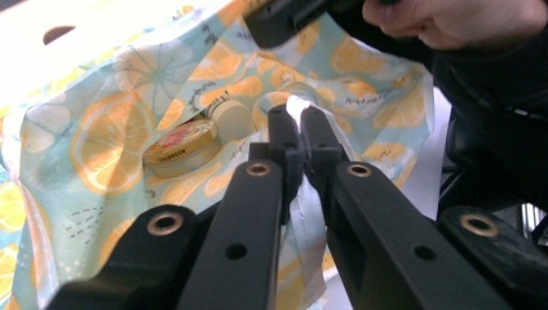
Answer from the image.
[INFO] pixel x=472, y=164 depth value: 0.354 metres
[INFO] depth of pixel x=428, y=269: 0.045 metres
[INFO] spatial distance pixel x=455, y=195 to pixel x=230, y=246: 0.398 metres
[INFO] depth excess of pixel x=70, y=36 over pixel x=101, y=289: 0.292 metres
[INFO] pixel x=101, y=289–pixel x=70, y=36 distance: 0.399 metres
[INFO] camera-to-pixel x=230, y=246 distance: 0.049 metres
